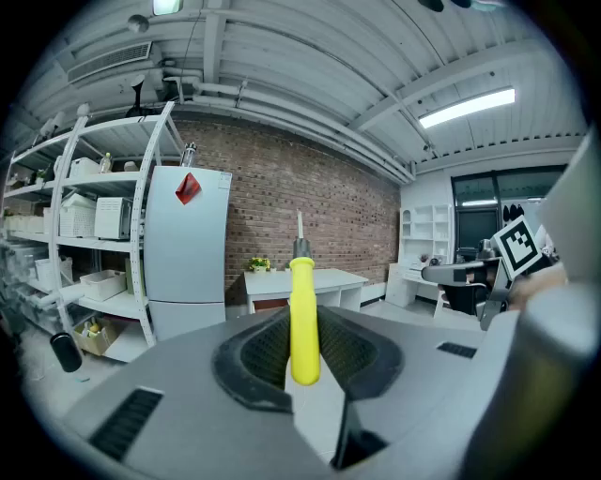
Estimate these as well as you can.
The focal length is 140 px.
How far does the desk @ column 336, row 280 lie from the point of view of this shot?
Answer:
1.32 m.
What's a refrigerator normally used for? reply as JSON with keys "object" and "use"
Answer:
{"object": "refrigerator", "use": "keeping food and drinks cold"}
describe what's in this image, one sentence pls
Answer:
A wide-angle gripper view of a workshop-like room, with a yellow-handled tool held upright between dark gripper fingers and shelving, a fridge, a brick wall and white furniture behind it.
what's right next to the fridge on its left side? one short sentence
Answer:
A white shelving unit holding boxes and bins is next to it.
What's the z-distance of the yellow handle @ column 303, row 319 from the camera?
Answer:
0.10 m.
